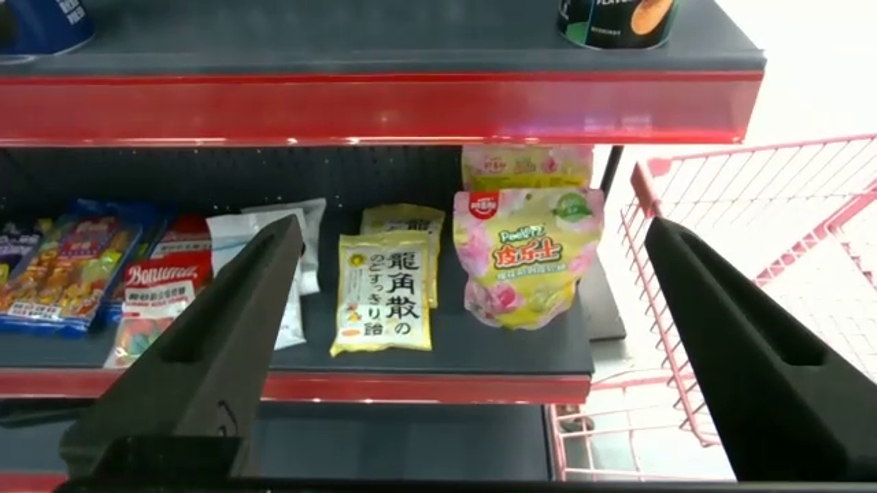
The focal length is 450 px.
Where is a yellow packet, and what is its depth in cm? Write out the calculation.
Pixel: (381, 317)
Edge pixels: (339, 294), (425, 292)
Apparent size = √((425 − 339)² + (294 − 292)²) = 86 px
True size ≈ 12.1 cm
Depth = focal length × true size / apparent size = 450 × 12.1 / 86 = 63.3 cm
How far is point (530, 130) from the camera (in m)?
0.260
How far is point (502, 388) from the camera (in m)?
0.582
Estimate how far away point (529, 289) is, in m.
0.562
